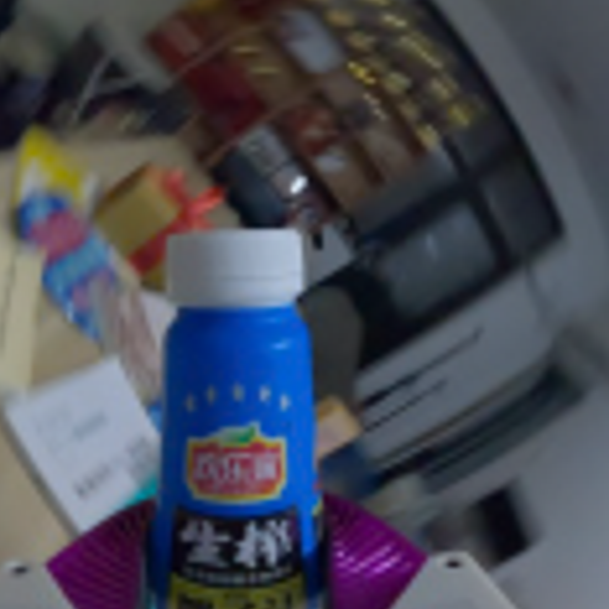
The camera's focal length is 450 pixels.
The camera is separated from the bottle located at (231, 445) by 0.3 feet.
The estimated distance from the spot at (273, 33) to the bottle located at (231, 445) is 10.9 feet.
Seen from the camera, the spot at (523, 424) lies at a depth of 11.5 feet.
